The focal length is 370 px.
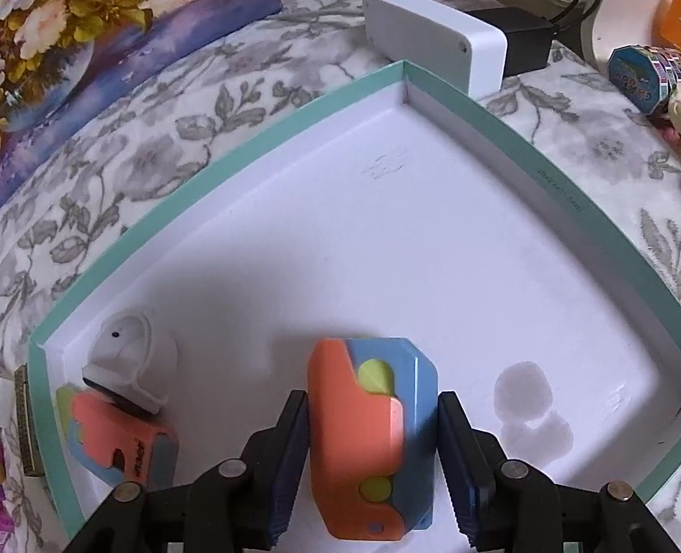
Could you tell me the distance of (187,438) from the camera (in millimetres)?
148

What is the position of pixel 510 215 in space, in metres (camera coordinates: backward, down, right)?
(-0.156, -0.030, 0.079)

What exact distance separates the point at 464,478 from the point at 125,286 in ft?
0.68

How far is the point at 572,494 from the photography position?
61 mm

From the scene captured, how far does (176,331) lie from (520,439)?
0.548ft

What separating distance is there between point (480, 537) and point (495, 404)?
74 millimetres

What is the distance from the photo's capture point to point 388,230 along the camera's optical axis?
16.7cm

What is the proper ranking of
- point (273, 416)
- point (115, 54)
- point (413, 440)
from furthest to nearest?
point (115, 54) → point (273, 416) → point (413, 440)

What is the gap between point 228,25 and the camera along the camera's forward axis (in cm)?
31.0

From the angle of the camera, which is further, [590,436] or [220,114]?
[220,114]

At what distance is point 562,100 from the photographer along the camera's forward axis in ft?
0.60

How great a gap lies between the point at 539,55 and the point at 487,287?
0.18 metres

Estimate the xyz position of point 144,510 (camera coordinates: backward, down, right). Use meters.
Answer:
(-0.060, 0.051, -0.045)

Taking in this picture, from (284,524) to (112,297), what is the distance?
0.602 ft

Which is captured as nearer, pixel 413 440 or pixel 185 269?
pixel 413 440

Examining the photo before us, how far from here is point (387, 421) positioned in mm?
103

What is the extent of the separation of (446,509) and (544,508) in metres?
0.07

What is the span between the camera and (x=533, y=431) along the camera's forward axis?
0.12 metres

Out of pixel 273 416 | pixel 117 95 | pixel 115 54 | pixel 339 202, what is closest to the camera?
pixel 273 416

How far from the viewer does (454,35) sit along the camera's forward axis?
0.522 feet

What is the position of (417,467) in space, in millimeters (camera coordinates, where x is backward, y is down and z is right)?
(-99, 59, 23)

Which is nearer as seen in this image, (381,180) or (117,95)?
(381,180)

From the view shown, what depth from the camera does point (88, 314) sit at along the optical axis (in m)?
0.19
